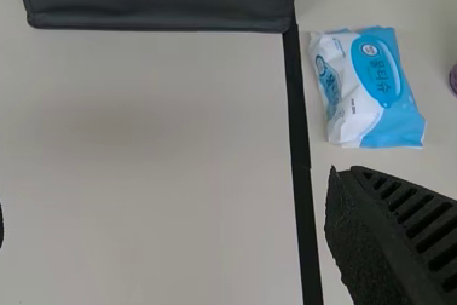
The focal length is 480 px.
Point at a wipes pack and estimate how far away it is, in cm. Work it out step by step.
Location: (364, 90)
Edges: (355, 31), (380, 146)
Span in the image = √((380 − 355)² + (146 − 31)²) = 118 px
Physical span ≈ 11.7 cm
Distance from the camera = focal length × physical span ÷ span in the image = 480 × 11.7 ÷ 118 = 47.6 cm
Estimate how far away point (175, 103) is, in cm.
49.7
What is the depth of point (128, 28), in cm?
53.1
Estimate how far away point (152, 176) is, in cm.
46.3
